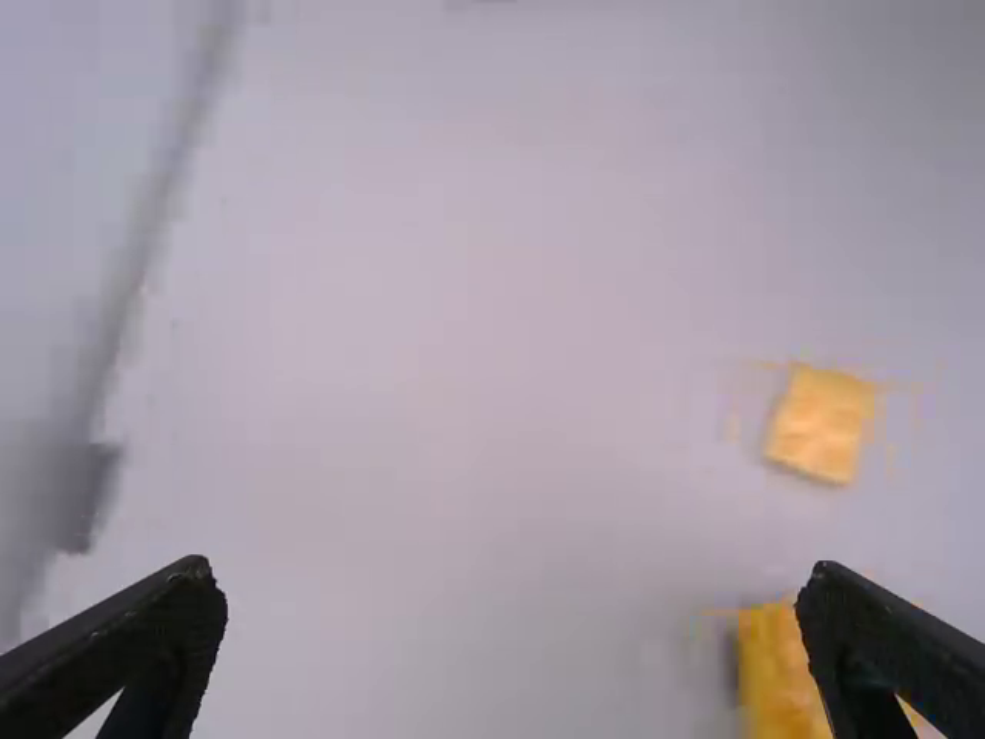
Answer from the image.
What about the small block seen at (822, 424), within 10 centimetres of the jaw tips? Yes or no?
no
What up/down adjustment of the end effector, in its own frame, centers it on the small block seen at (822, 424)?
5.5 centimetres down
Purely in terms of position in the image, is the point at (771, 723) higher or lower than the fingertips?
lower
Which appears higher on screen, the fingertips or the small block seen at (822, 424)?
the small block seen at (822, 424)
